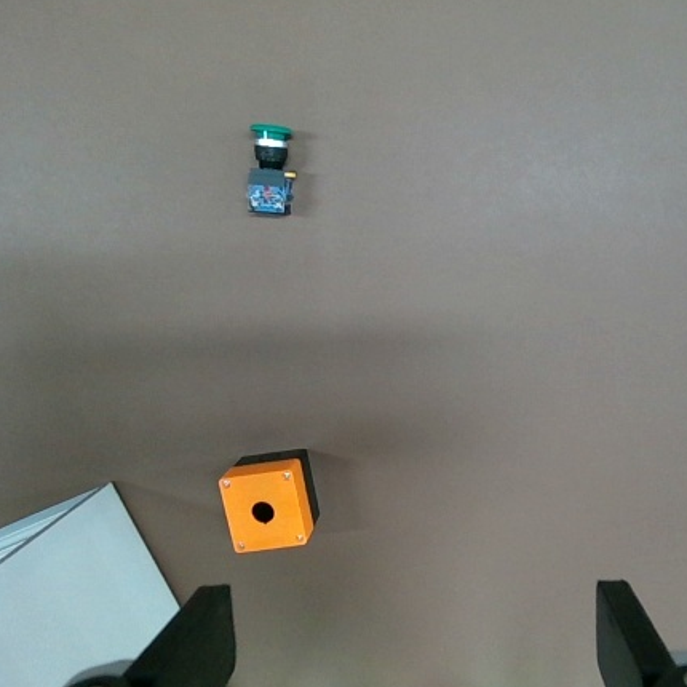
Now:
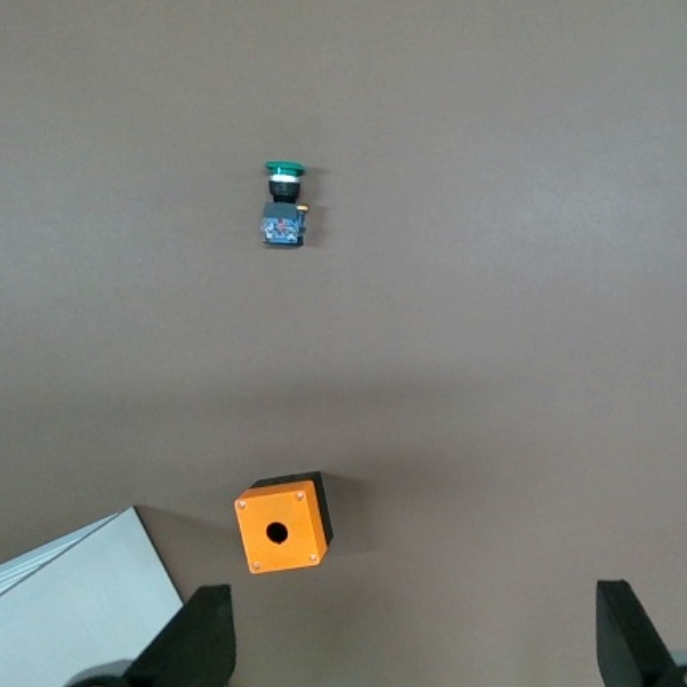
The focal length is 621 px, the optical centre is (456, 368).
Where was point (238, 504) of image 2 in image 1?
[223, 483]
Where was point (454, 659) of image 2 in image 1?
[441, 635]
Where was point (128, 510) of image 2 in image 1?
[107, 486]
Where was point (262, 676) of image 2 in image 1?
[247, 652]
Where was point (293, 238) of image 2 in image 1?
[280, 207]
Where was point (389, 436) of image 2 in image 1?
[378, 414]
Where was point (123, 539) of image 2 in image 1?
[103, 516]
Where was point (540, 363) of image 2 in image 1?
[535, 342]
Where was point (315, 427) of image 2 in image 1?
[302, 404]
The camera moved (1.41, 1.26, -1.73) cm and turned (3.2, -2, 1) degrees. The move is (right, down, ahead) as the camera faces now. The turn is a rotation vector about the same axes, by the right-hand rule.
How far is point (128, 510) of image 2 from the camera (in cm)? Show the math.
In image 1: (107, 486)
Lens distortion: small
Corrected for the turn = (107, 486) rotated by (-3.2, 2, -1) degrees = (133, 526)
Shift in y = 526 - 510 = 16 px
Pixels from centre = 526 - 368 = 158 px
Depth = (focal length × move down - pixels from centre × move ahead) / shift = (621 × 1.26 - 158 × (-1.73)) / 16 = (782.46 - (-273.34)) / 16 = 1055.8 / 16 = 66.0 cm
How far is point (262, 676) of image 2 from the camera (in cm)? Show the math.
In image 1: (247, 652)
Lens distortion: small
Corrected for the turn = (247, 652) rotated by (-3.2, 2, -1) degrees = (271, 695)
Shift in y = 695 - 676 = 19 px
Pixels from centre = 695 - 368 = 327 px
Depth = (focal length × move down - pixels from centre × move ahead) / shift = (621 × 1.26 - 327 × (-1.73)) / 19 = (782.46 - (-565.71)) / 19 = 1348.17 / 19 = 71.0 cm
